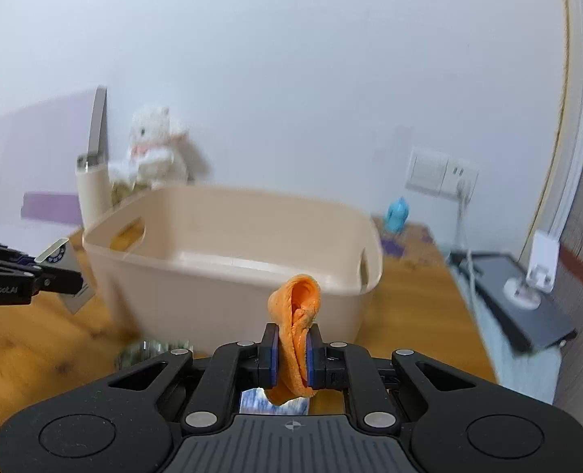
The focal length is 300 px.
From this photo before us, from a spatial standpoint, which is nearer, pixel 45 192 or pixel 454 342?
pixel 454 342

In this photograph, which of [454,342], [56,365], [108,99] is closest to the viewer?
[56,365]

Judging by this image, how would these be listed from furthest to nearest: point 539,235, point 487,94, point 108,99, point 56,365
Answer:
point 108,99
point 487,94
point 539,235
point 56,365

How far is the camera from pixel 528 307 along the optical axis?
18.60 inches

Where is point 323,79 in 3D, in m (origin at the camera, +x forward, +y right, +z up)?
(0.589, 0.068, 0.340)

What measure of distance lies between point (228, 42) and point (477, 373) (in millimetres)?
763

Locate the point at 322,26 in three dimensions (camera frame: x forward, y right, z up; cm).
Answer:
(53.3, 6.5, 45.6)

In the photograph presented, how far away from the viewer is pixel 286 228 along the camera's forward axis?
1.384 ft

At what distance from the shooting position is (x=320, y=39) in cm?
54.8

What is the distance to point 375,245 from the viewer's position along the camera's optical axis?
1.004 feet

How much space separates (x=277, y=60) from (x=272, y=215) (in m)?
0.394

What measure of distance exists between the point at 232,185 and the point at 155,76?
1.162 feet

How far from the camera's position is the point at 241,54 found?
22.95 inches

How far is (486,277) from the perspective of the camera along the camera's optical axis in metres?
0.562

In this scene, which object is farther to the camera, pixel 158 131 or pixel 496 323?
pixel 158 131

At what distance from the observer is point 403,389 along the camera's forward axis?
7.3cm

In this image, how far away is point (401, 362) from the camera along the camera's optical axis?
8.0 centimetres

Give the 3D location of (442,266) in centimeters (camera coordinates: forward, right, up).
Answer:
(51.8, 28.4, -5.2)

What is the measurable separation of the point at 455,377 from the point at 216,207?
15.60 inches

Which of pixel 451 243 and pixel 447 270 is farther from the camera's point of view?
pixel 451 243

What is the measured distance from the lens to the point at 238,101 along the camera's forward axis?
2.082 feet

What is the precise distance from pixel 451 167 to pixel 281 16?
51.2cm

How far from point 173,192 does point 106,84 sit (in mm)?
535
